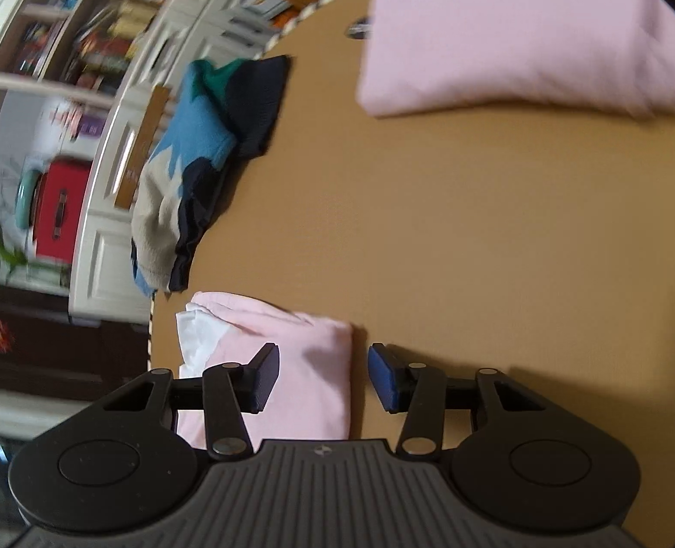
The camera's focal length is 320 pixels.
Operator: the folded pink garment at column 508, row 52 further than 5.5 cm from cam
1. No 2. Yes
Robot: 2.
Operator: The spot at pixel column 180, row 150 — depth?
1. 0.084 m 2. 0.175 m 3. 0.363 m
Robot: 3.
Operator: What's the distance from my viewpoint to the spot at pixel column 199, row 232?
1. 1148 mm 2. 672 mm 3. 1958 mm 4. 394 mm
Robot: 4.
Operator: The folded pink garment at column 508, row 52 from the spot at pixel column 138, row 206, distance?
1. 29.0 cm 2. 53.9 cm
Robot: 2.
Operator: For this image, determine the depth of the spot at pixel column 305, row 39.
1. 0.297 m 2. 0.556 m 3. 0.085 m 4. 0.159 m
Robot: 1.
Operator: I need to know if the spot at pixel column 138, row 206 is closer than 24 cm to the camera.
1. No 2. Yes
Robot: 1.
